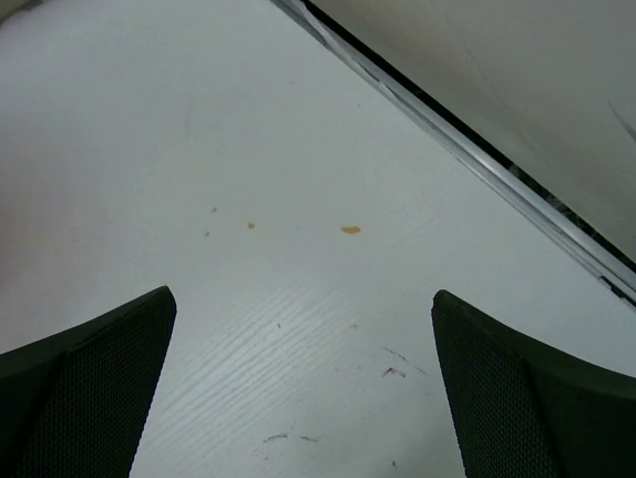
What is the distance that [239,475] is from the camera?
0.876ft

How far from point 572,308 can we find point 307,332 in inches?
6.93

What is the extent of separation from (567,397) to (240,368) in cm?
25.5

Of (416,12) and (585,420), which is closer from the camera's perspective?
(585,420)

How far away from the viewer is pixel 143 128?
15.80 inches

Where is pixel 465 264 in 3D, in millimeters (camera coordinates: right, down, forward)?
(104, 18, 302)

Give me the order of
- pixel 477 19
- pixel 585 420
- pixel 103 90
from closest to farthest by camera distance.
1. pixel 585 420
2. pixel 477 19
3. pixel 103 90

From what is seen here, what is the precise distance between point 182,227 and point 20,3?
0.395m

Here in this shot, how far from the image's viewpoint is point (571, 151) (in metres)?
0.305

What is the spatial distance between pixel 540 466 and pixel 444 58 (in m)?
0.347

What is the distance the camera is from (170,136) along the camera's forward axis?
39.2 cm

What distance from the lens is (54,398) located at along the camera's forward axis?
0.084 m

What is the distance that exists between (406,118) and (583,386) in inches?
12.59

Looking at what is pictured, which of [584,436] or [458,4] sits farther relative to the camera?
[458,4]

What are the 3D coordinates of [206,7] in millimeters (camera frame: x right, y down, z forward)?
(-116, -242, 457)

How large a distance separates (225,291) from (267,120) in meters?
0.157

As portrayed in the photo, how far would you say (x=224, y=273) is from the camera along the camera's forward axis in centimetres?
32.7

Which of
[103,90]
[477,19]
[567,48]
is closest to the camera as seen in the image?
[567,48]

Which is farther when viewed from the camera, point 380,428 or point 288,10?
point 288,10

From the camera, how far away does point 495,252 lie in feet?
0.993

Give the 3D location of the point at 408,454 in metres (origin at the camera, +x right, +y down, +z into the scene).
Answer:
(0.055, 0.131, 0.258)

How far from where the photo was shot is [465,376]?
11.4cm

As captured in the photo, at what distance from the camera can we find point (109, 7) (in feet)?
1.586
